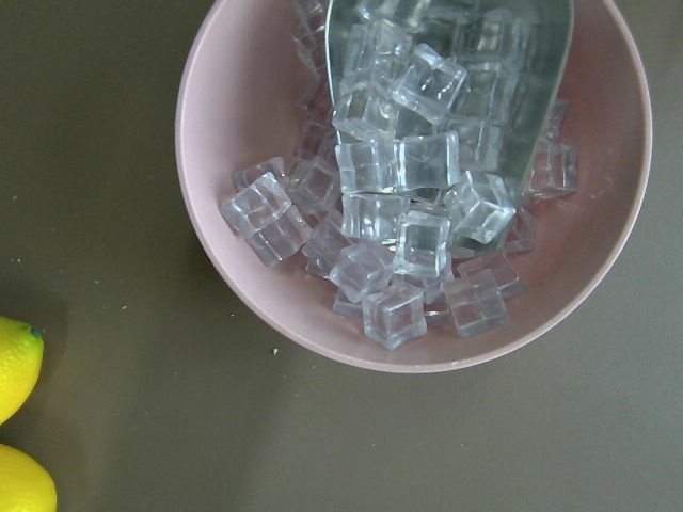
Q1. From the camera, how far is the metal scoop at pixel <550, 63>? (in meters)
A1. It's 0.203 m away.

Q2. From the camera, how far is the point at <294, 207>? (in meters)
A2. It's 0.250 m away.

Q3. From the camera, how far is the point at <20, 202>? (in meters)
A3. It's 0.313 m away.

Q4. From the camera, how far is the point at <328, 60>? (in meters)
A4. It's 0.216 m away.

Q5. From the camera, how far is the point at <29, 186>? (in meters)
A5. It's 0.312 m away.

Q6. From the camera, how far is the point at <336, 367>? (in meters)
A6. It's 0.310 m away.

